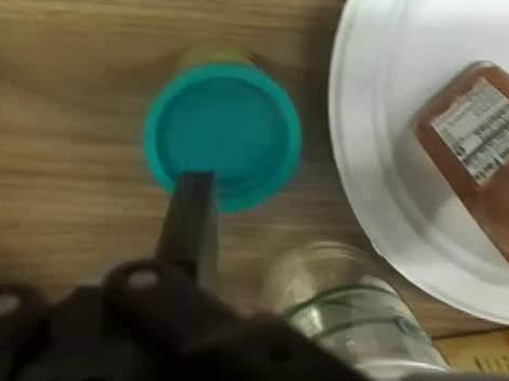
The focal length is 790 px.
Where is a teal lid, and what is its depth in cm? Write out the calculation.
Pixel: (221, 127)
Opposite edges: (150, 107), (297, 159)
Size in the image = sqrt((297 - 150)**2 + (159 - 107)**2) = 156 px
Real size ~ 5.0 cm
Distance = focal length * real size / size in the image = 790 * 5.0 / 156 = 25.3 cm
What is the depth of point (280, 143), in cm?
25.6
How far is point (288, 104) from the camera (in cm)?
25.1
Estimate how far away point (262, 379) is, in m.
0.087
